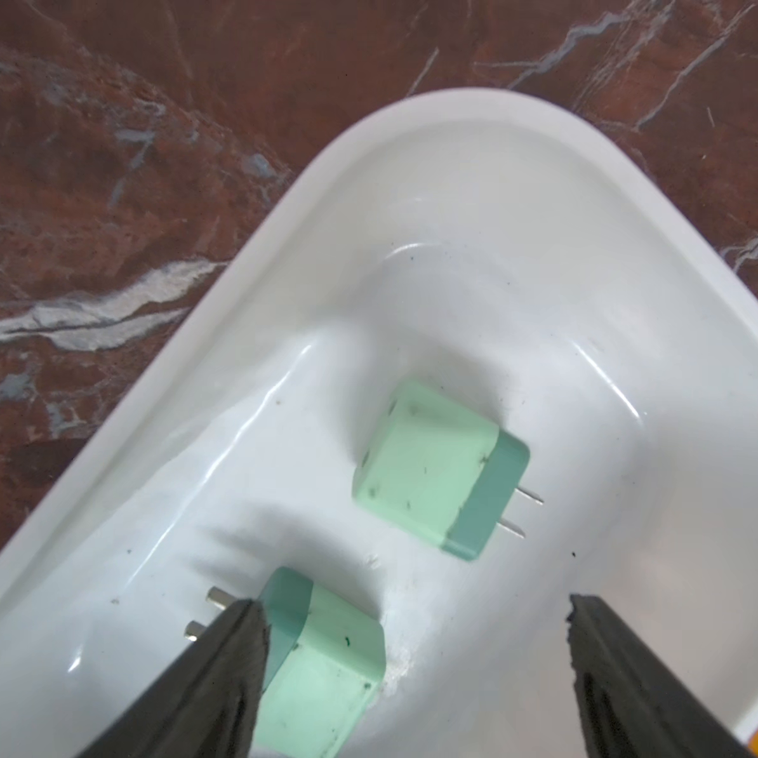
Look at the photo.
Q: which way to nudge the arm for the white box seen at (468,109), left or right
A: right
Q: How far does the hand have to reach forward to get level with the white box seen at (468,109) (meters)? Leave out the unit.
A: 0.038
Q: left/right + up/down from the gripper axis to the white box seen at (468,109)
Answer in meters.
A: 0.010 right and 0.095 up
